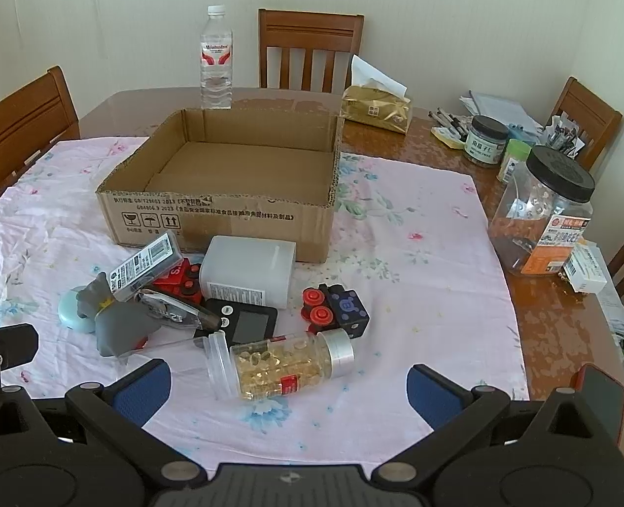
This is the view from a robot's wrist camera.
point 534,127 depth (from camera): 1.123 m
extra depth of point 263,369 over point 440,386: 0.153 m
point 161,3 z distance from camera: 1.134 m
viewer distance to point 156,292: 0.302 m
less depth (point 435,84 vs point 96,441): point 96,441
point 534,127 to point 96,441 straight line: 1.467 m
